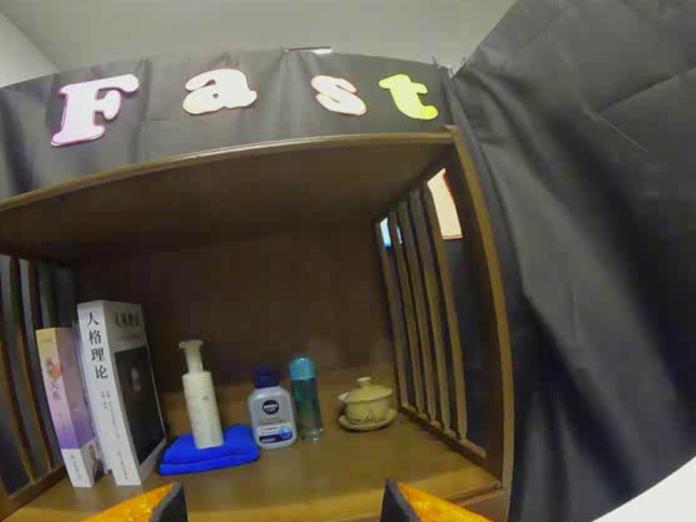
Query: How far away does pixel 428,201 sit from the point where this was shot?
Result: Its depth is about 19.0 in.
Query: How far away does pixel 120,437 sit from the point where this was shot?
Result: Its depth is about 15.1 in.
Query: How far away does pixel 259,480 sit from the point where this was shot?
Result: Its depth is about 15.6 in.
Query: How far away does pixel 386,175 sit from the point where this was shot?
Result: Its depth is about 18.3 in.
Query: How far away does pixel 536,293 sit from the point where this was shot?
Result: Its depth is about 41.9 in.
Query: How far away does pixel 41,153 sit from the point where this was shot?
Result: Its depth is about 39.0 in.
